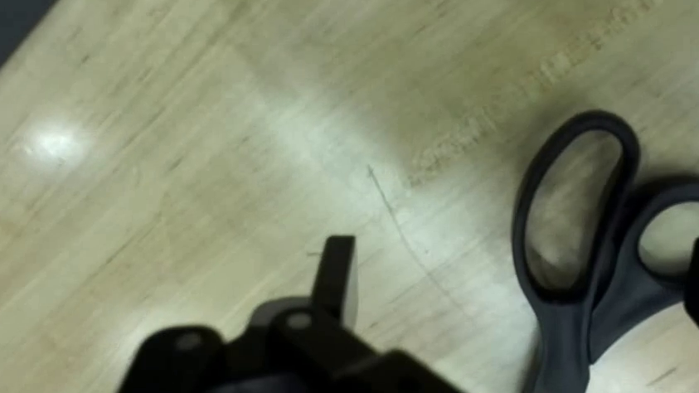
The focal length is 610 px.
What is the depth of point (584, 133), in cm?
18.7
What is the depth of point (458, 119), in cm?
19.4
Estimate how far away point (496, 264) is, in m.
0.207
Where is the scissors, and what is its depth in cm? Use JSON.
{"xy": [565, 344], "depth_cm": 20.3}
